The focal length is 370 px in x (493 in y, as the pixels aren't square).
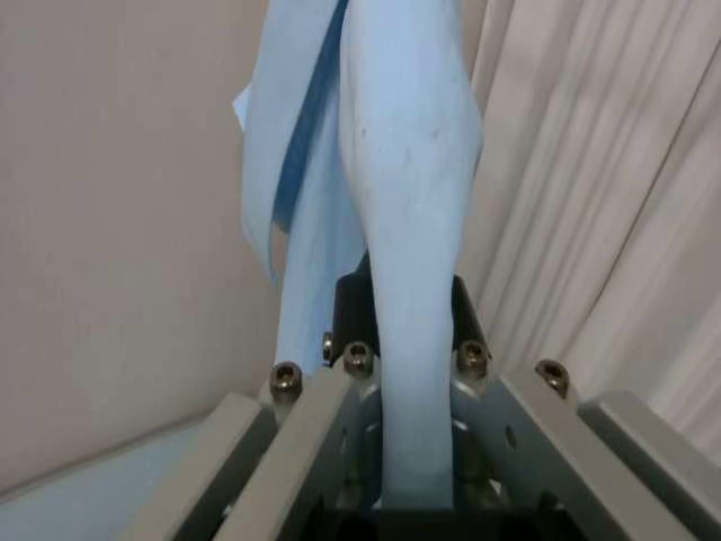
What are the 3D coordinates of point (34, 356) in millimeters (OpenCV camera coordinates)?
(-431, 83, 482)

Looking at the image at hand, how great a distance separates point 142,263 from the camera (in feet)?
1.695

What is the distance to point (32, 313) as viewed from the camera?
18.17 inches

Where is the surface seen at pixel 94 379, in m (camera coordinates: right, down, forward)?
(-0.393, 0.119, 0.540)

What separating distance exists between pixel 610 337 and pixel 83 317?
81.0cm

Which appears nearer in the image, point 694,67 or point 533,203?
point 694,67

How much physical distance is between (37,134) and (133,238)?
0.133 meters

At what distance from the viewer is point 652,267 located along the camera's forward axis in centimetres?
54.2

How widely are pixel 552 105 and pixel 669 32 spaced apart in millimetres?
156

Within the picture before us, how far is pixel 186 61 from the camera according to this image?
1.470ft

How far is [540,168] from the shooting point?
64.0cm

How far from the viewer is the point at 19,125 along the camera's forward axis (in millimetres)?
388

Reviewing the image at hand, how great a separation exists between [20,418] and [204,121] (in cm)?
40.3

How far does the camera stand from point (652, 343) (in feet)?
1.844

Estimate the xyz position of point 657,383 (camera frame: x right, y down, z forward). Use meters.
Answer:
(0.474, 0.130, 0.569)

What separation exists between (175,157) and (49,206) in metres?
0.147

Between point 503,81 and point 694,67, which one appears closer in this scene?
point 694,67

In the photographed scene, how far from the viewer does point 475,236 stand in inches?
30.45

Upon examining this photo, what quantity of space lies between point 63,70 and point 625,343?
82.2 cm

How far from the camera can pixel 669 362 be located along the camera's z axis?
550 mm
